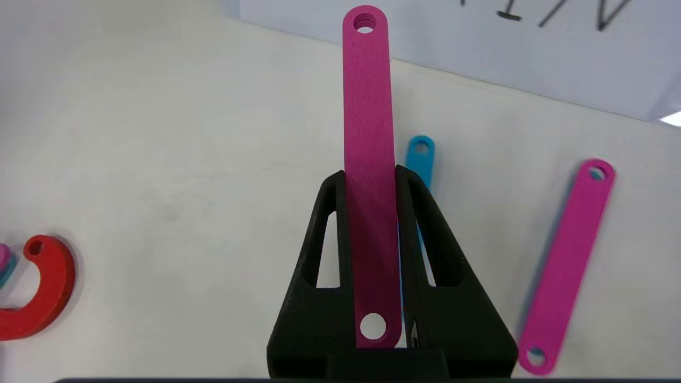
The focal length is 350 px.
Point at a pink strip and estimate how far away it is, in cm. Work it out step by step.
Location: (367, 132)
Edges: (345, 178), (395, 175)
Span in pixels = √((395 - 345)² + (178 - 175)²) = 50 px
Actual span ≈ 1.8 cm
Distance from the camera = focal length · actual span / span in pixels = 350 · 1.8 / 50 = 12.6 cm
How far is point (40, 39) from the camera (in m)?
0.297
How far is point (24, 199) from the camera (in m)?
0.252
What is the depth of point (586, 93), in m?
0.225
